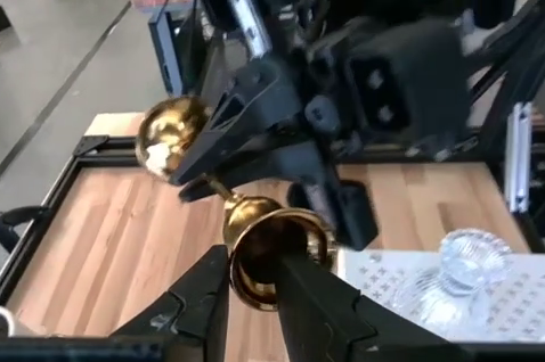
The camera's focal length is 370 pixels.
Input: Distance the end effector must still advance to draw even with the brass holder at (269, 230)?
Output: around 0.007 m
